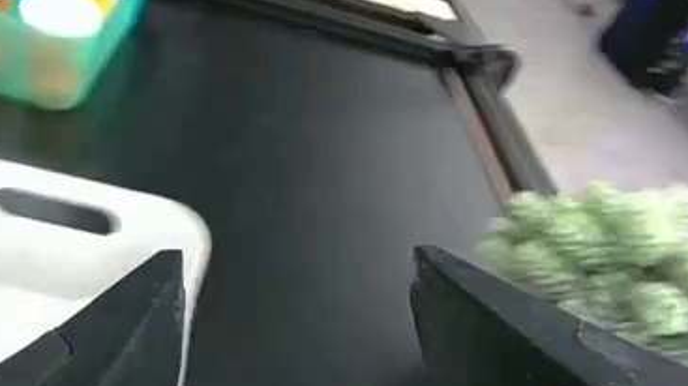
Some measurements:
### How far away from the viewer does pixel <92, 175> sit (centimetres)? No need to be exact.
It's roughly 37 centimetres from the lens.

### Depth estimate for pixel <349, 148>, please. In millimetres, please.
497 millimetres, roughly.

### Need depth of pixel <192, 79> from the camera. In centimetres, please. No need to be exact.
49 centimetres or so.

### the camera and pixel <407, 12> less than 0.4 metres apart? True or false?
false

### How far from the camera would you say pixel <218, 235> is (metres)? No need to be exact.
Somewhere near 0.38 metres.

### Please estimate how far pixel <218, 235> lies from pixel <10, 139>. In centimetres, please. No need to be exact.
Estimated: 15 centimetres.

